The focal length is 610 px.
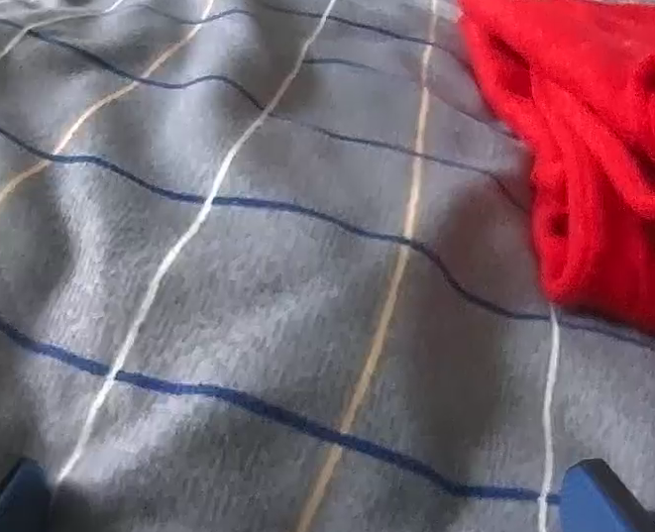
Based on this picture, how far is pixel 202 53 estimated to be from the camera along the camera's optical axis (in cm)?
19.8

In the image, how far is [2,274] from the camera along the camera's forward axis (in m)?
0.118

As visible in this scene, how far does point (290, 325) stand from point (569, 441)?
6.6cm

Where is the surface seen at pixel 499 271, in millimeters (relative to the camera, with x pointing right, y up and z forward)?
(45, -1, 156)

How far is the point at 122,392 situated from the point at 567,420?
95 mm

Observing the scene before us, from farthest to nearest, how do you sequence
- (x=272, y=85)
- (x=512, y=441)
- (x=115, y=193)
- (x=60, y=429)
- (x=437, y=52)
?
1. (x=437, y=52)
2. (x=272, y=85)
3. (x=115, y=193)
4. (x=512, y=441)
5. (x=60, y=429)

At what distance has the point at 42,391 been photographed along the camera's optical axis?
0.337ft

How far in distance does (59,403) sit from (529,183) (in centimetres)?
15.3

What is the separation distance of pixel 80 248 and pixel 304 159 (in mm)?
67

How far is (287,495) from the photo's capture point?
0.335ft

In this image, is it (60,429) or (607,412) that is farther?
(607,412)

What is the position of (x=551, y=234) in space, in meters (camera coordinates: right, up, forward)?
(0.064, 0.009, 0.167)

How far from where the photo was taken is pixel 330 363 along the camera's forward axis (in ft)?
0.401

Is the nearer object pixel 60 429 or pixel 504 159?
pixel 60 429

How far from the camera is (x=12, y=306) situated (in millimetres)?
113

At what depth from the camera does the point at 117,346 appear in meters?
0.114

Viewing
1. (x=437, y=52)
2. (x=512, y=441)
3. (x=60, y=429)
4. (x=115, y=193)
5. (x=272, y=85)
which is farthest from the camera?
(x=437, y=52)

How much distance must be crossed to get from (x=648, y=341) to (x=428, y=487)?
0.083 meters

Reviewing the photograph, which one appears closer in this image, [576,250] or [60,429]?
[60,429]

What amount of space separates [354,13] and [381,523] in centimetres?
22.8

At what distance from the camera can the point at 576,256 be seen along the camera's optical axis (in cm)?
14.7

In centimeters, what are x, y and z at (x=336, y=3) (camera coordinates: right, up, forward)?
(0.5, 12.3, 26.9)

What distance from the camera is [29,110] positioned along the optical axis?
0.159 metres
